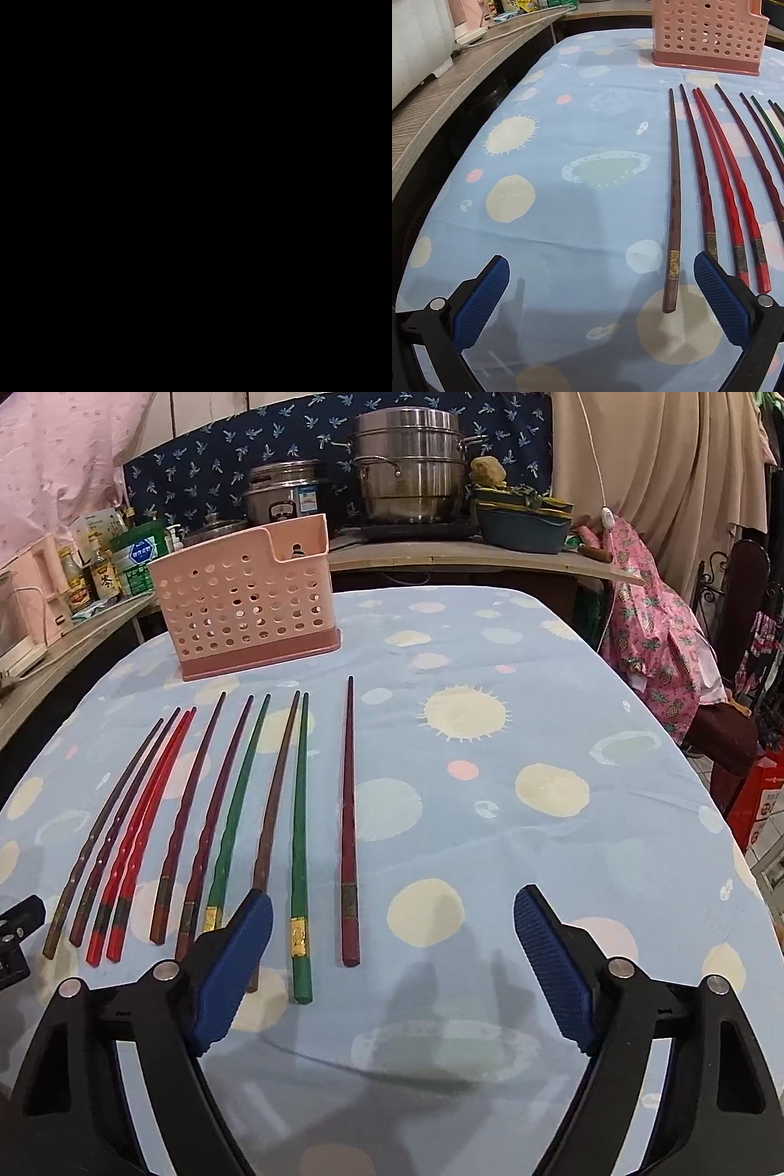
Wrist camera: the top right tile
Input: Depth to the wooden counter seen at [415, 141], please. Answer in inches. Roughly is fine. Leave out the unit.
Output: 7
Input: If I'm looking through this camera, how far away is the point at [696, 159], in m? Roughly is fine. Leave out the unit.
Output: 0.18
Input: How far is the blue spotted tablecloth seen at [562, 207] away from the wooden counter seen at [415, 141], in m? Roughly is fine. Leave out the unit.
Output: 0.16
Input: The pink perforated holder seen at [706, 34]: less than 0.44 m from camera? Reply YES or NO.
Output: YES
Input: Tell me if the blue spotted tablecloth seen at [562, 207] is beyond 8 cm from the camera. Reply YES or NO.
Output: YES
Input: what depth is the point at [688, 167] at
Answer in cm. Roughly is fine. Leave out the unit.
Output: 17
